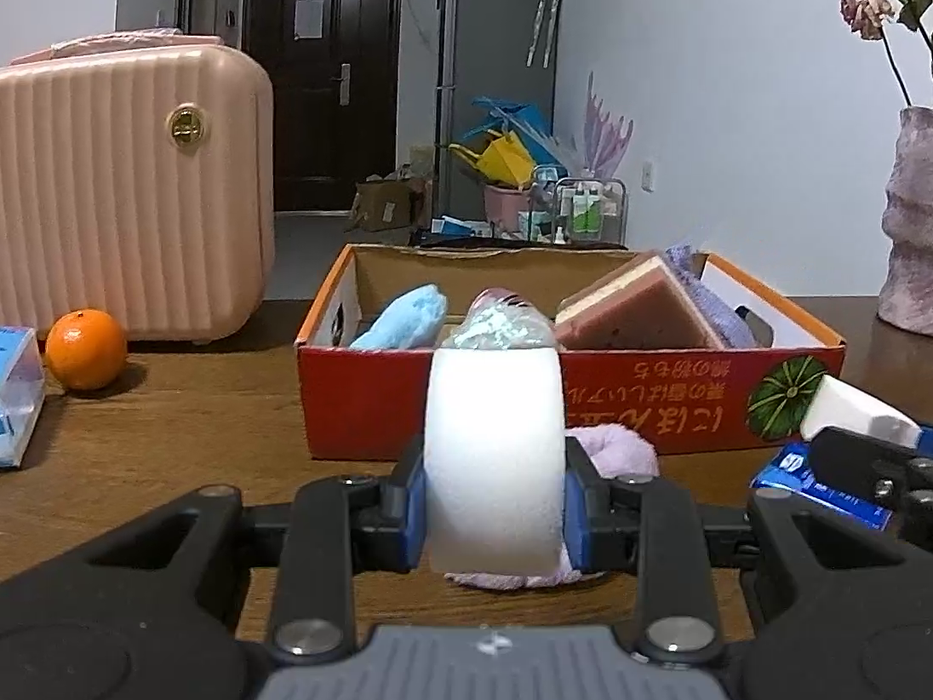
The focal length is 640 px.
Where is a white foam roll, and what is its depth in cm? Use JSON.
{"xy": [493, 407], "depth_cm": 13.3}
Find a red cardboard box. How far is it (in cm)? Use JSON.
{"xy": [748, 395], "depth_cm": 35.2}
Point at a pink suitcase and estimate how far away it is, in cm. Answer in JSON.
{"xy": [105, 172], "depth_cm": 40.2}
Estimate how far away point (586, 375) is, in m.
0.334
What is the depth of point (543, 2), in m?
2.831
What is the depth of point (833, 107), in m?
1.029
